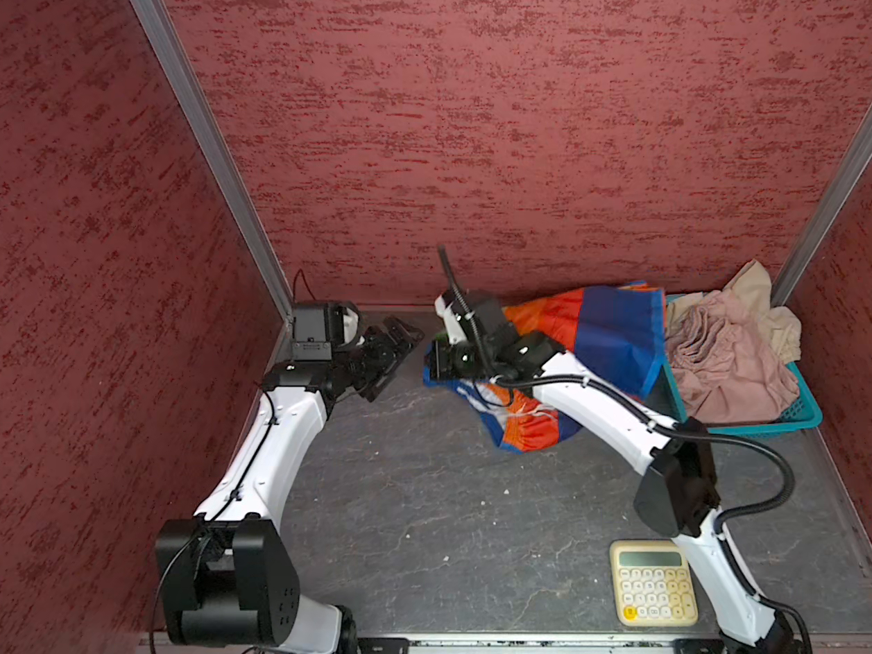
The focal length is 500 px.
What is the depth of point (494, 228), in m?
1.099
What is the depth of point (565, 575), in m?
0.845
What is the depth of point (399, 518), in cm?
90.6
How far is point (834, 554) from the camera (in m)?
0.872
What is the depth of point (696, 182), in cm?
101.6
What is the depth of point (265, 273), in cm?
116.4
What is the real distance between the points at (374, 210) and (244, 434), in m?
0.552
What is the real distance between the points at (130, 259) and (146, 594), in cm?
52.1
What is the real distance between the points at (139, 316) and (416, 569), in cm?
59.4
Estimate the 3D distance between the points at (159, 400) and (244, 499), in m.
0.485
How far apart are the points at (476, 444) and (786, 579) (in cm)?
59.2
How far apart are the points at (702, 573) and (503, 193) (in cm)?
76.5
